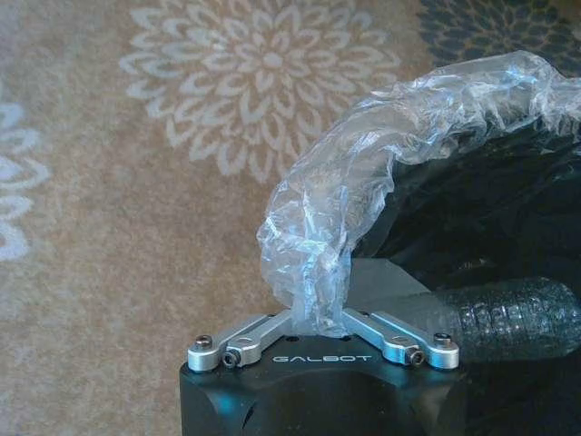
**Roughly how far is the point at <44, 410> from the point at <106, 334> in the actual scene? (in centimetres) Digits only.**
9.1

**For this photo, is the point at <44, 410> or the point at <120, 190> closer to the camera?**
point at <44, 410>

**Is the point at <221, 138> or the point at <408, 24> the nearer one?**
point at <221, 138>

**Estimate how far from the lens the point at <204, 273> is. (in centimetres) Digits only.**
45.3

**Figure out the depth difference between the point at <282, 163> and the closer point at <106, 334>
(in centimetres) Digits only.**
11.6

**What is the direct line distance between the point at <120, 190> and the point at <221, 138>? (in centimetres) Digits only.**
15.6

**Between the point at <282, 163> and the point at <408, 24>, how far is it? (in centimetres) Digits only.**
39.7

